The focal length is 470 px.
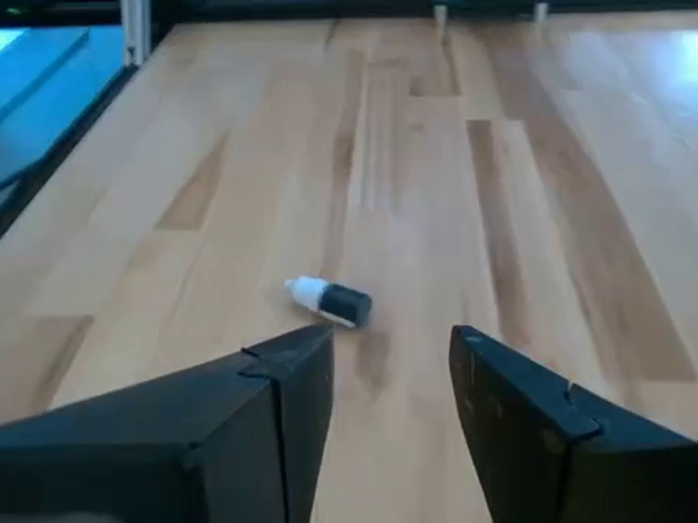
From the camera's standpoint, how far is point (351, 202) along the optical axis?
0.31m

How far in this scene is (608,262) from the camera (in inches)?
10.45

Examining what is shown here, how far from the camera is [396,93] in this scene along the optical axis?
41.0 centimetres

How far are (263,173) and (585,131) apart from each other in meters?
0.24

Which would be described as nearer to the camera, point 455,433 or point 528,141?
point 455,433

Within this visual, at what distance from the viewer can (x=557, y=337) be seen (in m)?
0.23

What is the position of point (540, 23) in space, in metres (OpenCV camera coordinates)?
(0.201, -0.250, 0.492)

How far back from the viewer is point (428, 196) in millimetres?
314

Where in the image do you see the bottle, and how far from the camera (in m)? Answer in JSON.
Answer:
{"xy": [332, 301], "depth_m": 0.241}

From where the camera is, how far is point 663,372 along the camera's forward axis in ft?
0.71

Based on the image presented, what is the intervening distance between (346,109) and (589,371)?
0.28 metres

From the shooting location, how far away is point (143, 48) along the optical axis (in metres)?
0.49

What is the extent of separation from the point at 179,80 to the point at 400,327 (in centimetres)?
34.7

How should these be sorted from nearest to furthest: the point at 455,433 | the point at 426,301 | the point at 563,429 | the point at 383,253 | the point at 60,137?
1. the point at 563,429
2. the point at 455,433
3. the point at 426,301
4. the point at 383,253
5. the point at 60,137

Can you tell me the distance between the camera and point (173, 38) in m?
0.52

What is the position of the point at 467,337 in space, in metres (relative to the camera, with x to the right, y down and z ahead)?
(0.025, 0.016, 0.098)

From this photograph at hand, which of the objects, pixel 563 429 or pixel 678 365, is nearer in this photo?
pixel 563 429

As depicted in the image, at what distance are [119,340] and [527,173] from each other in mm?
275
